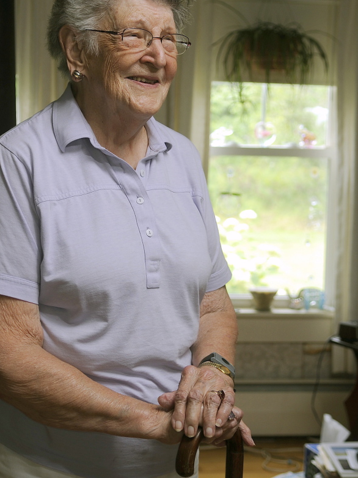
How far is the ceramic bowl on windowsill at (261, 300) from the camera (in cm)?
328.7
